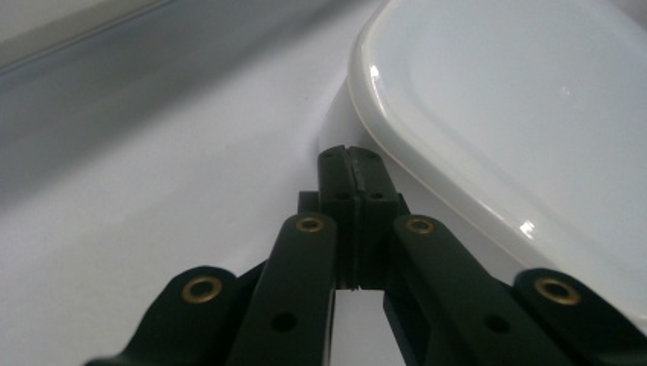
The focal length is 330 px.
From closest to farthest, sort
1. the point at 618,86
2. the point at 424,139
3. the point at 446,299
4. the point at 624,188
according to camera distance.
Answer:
the point at 446,299 < the point at 424,139 < the point at 624,188 < the point at 618,86

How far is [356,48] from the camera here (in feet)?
0.537

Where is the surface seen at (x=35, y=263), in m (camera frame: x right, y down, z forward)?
(-0.094, 0.026, 0.107)

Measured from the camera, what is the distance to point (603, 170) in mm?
190

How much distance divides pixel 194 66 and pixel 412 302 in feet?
0.420

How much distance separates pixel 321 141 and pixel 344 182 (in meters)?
0.059

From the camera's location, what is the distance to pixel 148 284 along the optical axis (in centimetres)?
11.4

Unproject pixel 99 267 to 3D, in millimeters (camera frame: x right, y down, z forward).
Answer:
(-76, 29, 111)

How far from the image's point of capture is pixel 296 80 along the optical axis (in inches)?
6.04

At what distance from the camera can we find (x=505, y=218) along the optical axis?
0.153m

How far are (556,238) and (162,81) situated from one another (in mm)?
197

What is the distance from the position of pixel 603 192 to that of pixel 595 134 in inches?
1.46

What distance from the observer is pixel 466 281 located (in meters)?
0.060

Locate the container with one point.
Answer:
[519, 107]

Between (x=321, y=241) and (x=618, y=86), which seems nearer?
(x=321, y=241)

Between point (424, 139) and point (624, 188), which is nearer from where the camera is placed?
point (424, 139)

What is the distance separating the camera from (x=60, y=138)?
0.393 ft

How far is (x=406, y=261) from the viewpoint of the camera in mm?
69
